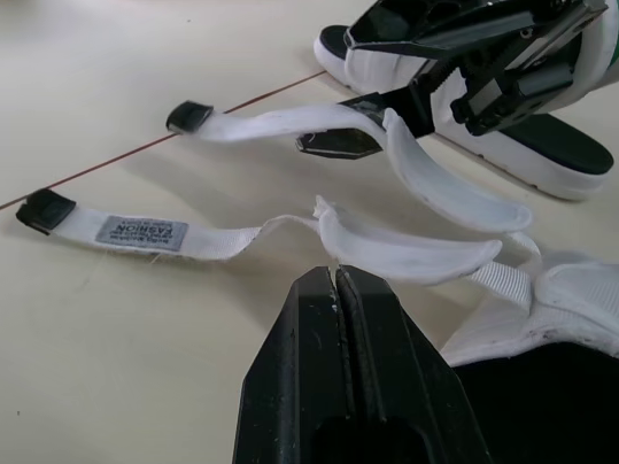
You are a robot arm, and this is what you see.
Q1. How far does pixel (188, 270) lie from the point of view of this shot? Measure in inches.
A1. I'd estimate 7.7 in.

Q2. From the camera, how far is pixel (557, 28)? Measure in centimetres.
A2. It's about 16.7 cm away.

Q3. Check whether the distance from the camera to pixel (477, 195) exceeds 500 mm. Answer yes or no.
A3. No

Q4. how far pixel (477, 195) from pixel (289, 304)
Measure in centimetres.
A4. Best guess: 13.8 cm.

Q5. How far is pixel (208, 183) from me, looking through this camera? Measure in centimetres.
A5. Looks like 23.4 cm.

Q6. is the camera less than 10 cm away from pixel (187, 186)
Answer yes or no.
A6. No

